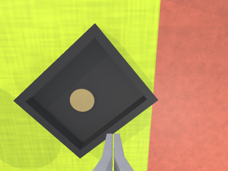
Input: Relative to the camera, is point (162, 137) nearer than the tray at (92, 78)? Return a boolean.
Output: false
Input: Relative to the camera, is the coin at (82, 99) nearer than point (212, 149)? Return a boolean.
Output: true
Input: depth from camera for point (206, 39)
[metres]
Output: 1.036 m.
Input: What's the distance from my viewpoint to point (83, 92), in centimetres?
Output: I'd say 14.3 cm.
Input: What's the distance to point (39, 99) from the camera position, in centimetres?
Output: Maybe 14.7 cm.
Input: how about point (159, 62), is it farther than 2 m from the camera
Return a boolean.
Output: false
